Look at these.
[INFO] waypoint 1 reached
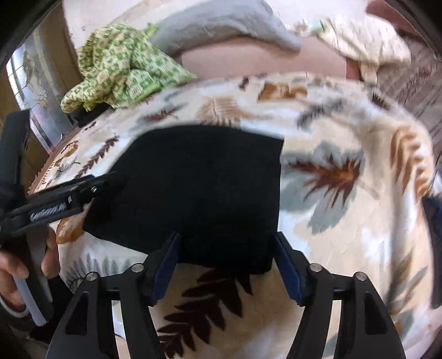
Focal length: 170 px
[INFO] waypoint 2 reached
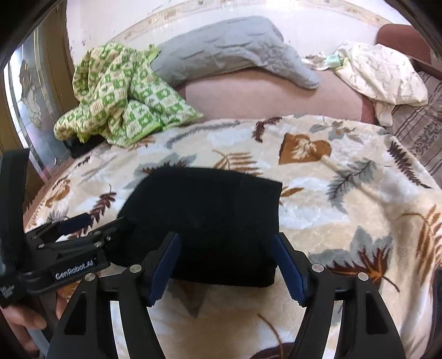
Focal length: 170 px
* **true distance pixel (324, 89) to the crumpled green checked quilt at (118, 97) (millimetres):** 649
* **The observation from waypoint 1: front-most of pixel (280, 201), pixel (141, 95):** pixel (280, 201)
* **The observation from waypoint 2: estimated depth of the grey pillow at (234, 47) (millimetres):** 361
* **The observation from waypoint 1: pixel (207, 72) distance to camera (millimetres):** 526
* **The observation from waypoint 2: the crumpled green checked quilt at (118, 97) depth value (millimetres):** 397
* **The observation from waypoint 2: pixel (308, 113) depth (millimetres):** 459
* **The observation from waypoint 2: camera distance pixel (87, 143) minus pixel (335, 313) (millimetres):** 406
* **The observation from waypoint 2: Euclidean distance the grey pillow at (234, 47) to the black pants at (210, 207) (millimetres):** 466
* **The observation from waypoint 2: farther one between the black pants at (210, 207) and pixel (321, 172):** pixel (321, 172)
